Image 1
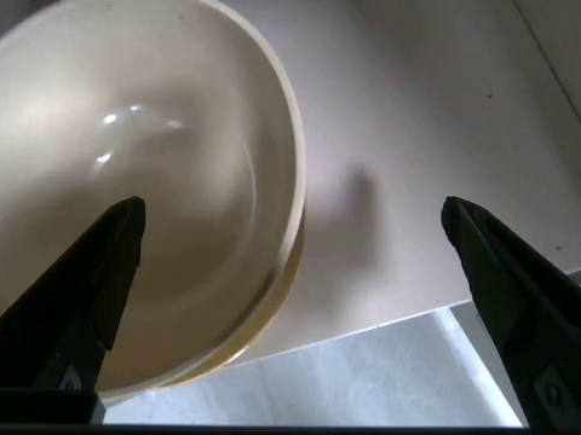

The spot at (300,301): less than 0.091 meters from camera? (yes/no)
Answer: No.
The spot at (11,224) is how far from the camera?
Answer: The spot at (11,224) appears at a camera distance of 0.163 meters.
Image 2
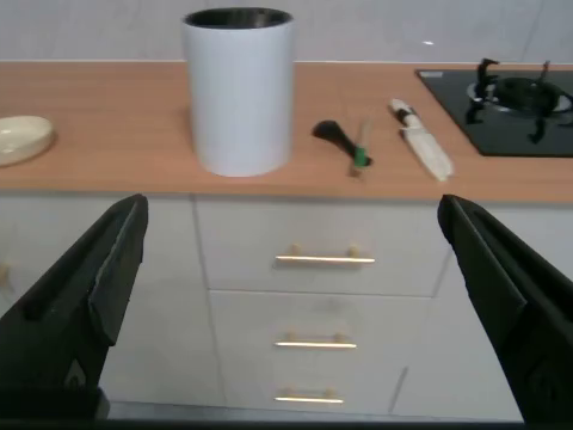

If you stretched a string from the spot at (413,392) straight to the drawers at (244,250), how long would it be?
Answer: The vector from the spot at (413,392) to the drawers at (244,250) has a length of 0.544 meters.
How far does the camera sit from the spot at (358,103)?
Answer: In this image, the depth of the spot at (358,103) is roughly 0.732 meters.
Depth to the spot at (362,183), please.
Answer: The depth at the spot at (362,183) is 0.521 meters.
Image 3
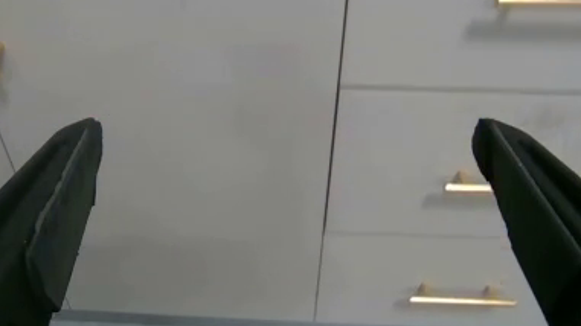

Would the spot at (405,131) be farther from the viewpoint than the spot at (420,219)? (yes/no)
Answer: No.
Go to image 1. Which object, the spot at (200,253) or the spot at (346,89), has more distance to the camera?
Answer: Comparing how far the spot at (200,253) and the spot at (346,89) are from the camera, the farther is the spot at (346,89).
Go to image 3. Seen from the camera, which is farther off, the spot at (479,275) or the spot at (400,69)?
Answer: Given the spot at (479,275) and the spot at (400,69), the farther one from the lens is the spot at (479,275).
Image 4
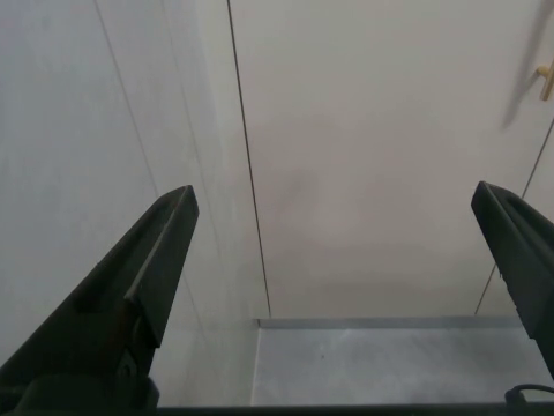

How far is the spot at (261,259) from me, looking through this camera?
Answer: The spot at (261,259) has a depth from the camera of 0.621 meters.
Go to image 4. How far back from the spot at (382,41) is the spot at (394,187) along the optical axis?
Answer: Relative to the spot at (382,41), the spot at (394,187) is further back by 0.123 meters.
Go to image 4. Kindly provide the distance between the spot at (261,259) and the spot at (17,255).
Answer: Going straight from the spot at (261,259) to the spot at (17,255) covers 0.476 meters.
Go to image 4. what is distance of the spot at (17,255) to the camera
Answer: The z-distance from the camera to the spot at (17,255) is 0.156 meters.
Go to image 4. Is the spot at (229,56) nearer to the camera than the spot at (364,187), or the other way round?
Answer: Of the two, the spot at (364,187) and the spot at (229,56), the one nearest the camera is the spot at (229,56).
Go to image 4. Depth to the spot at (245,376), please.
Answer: The spot at (245,376) is at a depth of 0.645 meters.
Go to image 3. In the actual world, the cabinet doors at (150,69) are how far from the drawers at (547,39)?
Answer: A straight line from the cabinet doors at (150,69) to the drawers at (547,39) would be 0.381 meters long.
